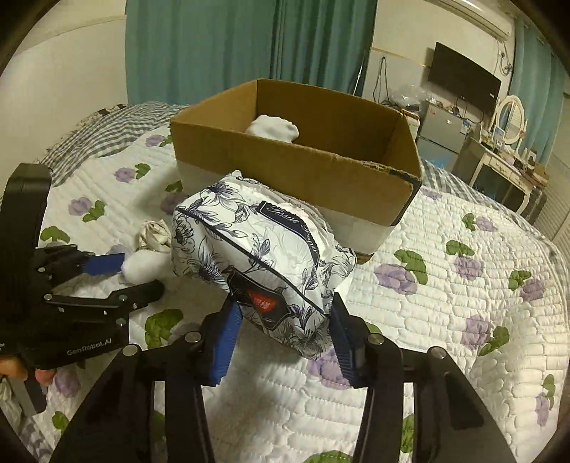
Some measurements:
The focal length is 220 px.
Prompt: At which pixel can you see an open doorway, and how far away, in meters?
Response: No open doorway in this image.

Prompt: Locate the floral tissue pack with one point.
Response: x=260, y=249

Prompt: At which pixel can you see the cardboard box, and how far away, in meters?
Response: x=296, y=160, 0.140 m

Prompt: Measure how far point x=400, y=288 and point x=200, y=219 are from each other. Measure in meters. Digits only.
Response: 0.187

